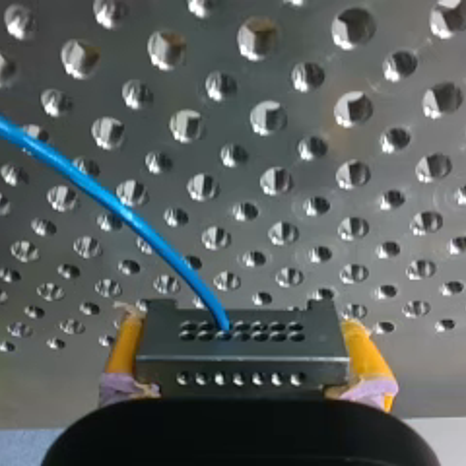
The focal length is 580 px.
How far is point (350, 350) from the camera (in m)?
0.121
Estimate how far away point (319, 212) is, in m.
0.164
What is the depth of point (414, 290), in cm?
18.6
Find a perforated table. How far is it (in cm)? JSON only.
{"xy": [422, 146], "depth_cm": 14.5}
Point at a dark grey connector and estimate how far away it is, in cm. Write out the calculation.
Position in the image: (239, 360)
Edges: (133, 347), (346, 347)
Span in the image = 346 - 133 = 213 px
Actual span ≈ 4.2 cm
Depth = focal length × actual span / span in the image = 580 × 4.2 / 213 = 11.4 cm
